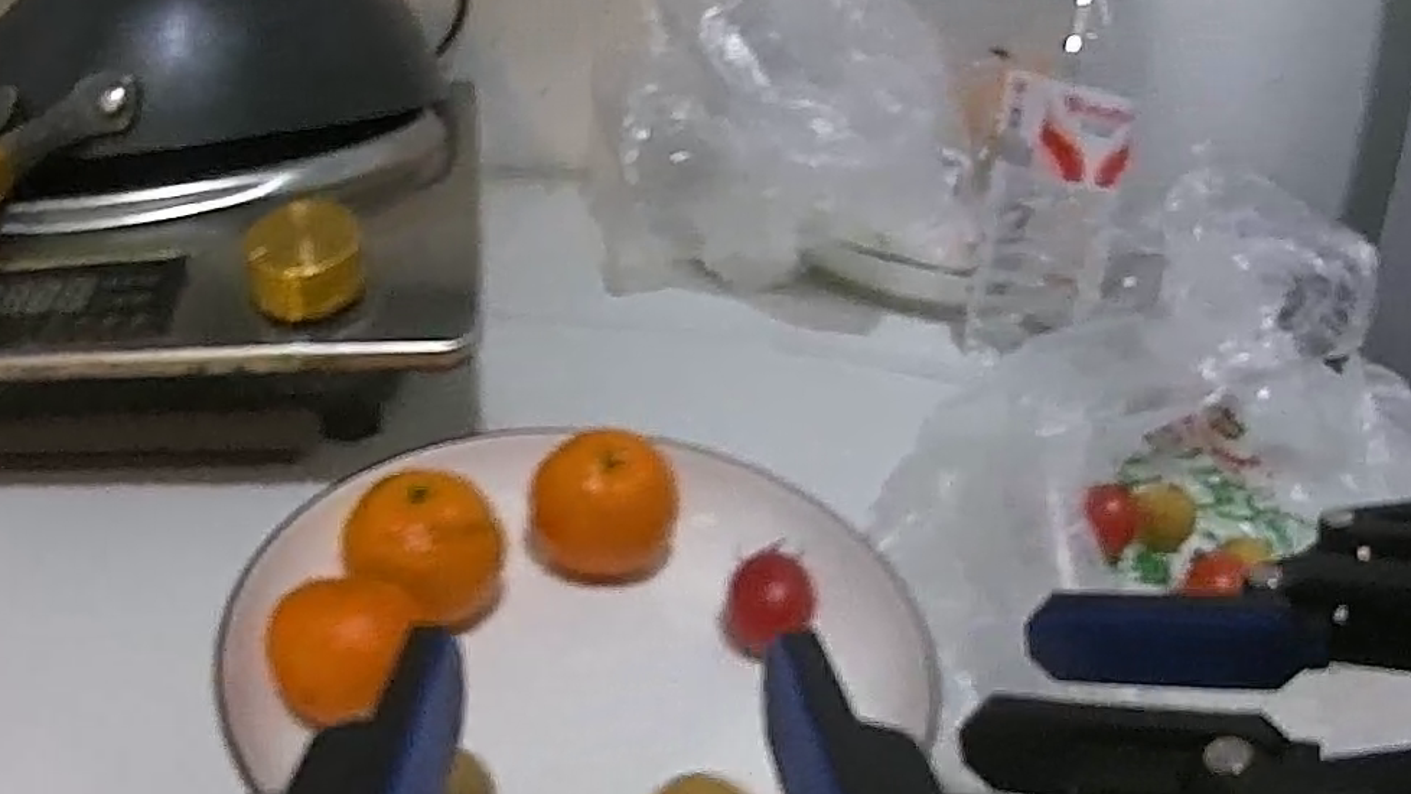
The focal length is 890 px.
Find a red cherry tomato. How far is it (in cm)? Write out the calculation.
Location: (771, 598)
Edge pixels: (722, 624), (810, 574)
Span in the image = sqrt((810 - 722)**2 + (624 - 574)**2) = 101 px
Real span ~ 2.7 cm
Distance = focal length * real span / span in the image = 890 * 2.7 / 101 = 23.8 cm
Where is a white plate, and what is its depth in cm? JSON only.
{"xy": [585, 744], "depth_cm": 20.8}
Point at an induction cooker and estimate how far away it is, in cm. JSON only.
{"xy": [153, 311], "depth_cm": 26.4}
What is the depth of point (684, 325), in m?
0.44
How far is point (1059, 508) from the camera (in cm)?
21.9
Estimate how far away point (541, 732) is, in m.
0.21
